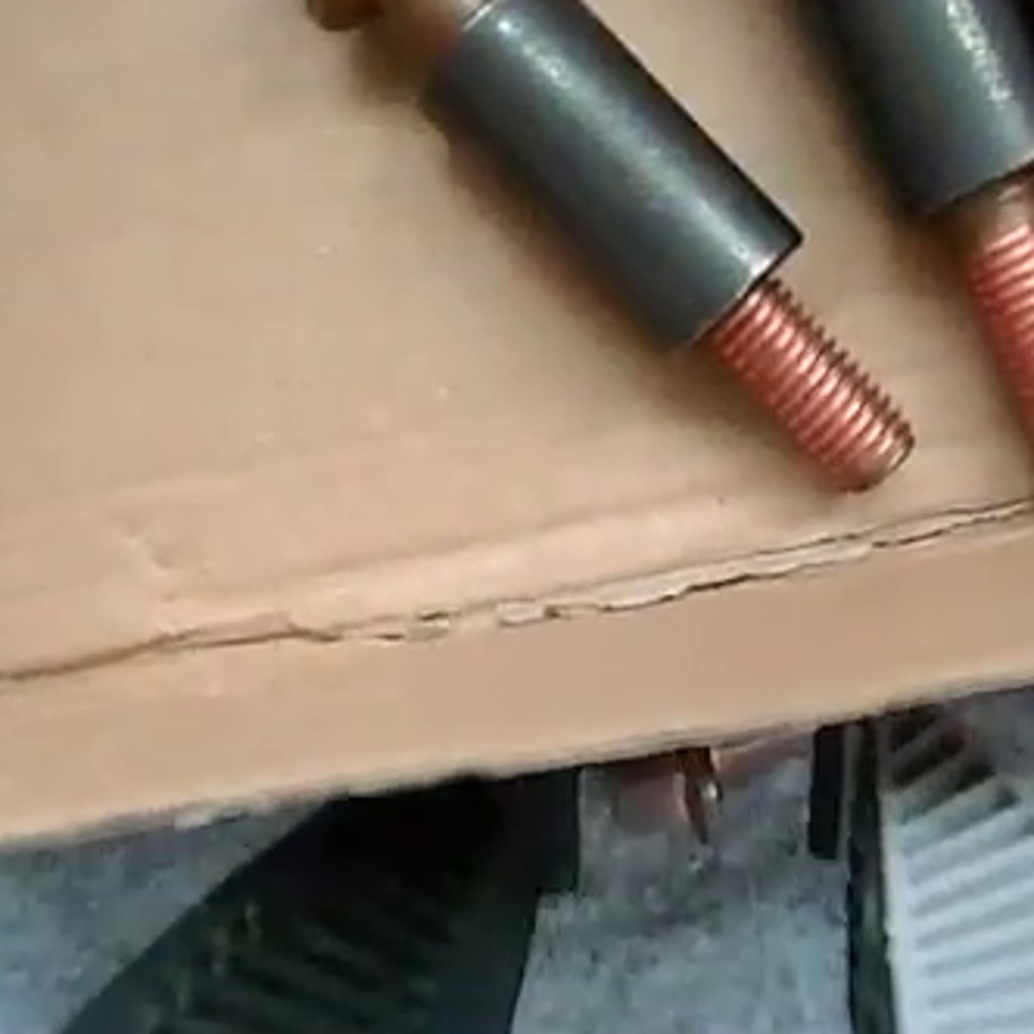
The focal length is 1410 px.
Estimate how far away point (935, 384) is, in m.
0.127
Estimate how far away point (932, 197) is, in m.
0.117
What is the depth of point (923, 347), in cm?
12.7
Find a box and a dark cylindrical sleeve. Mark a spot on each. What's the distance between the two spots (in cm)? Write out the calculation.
Box: at (256, 481), depth ~ 12.8 cm
Dark cylindrical sleeve: at (540, 85), depth ~ 11.4 cm
Gap across the image ~ 4.1 cm
Depth gap = 12.8 - 11.4 = 1.4 cm
Total distance = sqrt(gap across the image**2 + depth gap**2) = sqrt(4.1**2 + 1.4**2) = 4.3 cm
